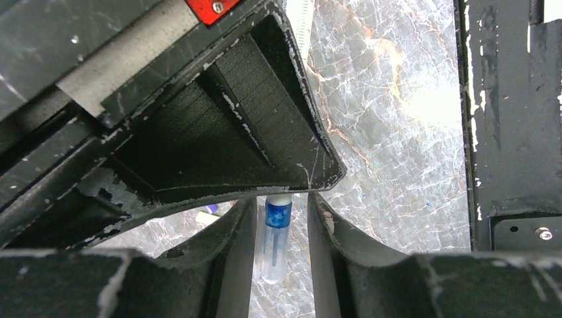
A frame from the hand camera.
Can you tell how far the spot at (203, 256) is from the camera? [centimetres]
7.0 cm
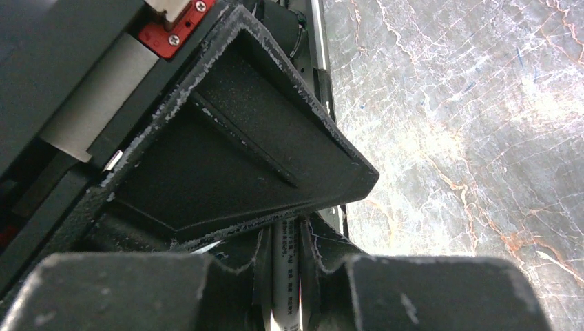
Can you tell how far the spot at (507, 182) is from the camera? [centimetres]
19.7 cm
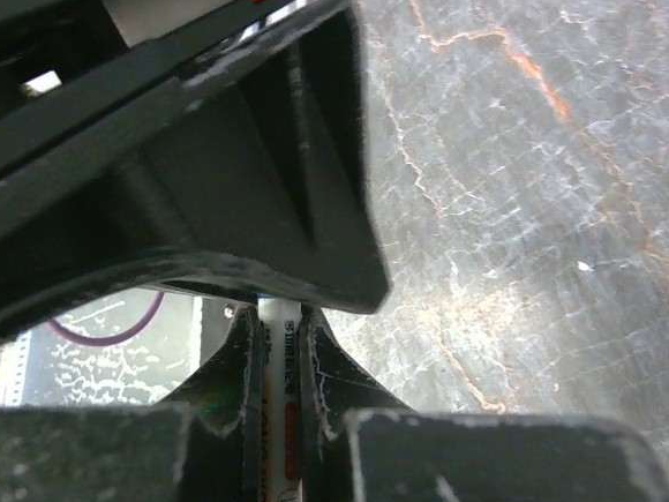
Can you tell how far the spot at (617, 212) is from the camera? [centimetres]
24.6 cm
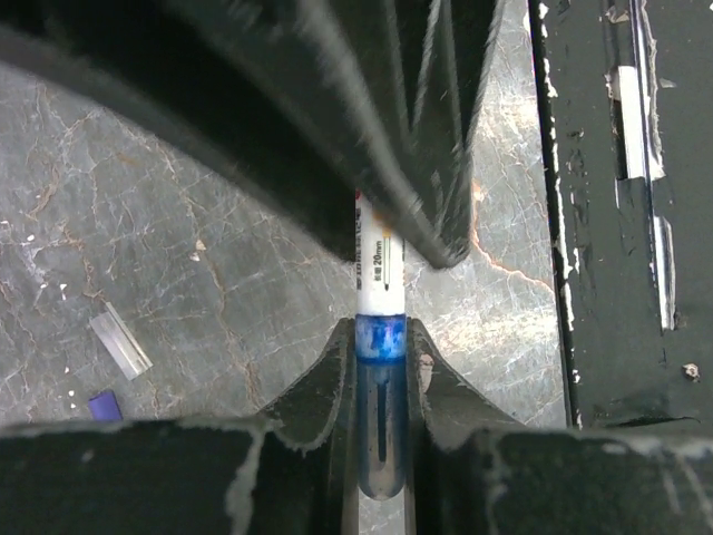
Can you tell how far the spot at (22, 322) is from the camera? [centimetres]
28.0 cm
